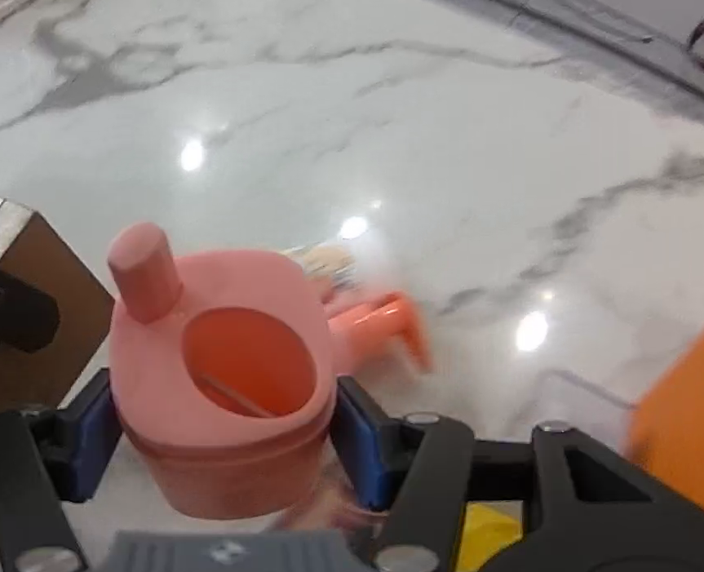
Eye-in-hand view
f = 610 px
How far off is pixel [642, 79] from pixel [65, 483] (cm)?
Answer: Looks like 150.0 cm.
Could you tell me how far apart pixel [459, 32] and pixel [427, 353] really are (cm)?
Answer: That's roughly 33.1 cm.
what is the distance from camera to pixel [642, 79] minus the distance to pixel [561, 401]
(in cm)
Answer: Depth difference is 103.5 cm.
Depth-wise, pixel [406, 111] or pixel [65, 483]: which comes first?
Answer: Pixel [65, 483], by the look of it.
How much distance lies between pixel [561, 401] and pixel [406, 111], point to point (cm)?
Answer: My estimate is 24.9 cm.
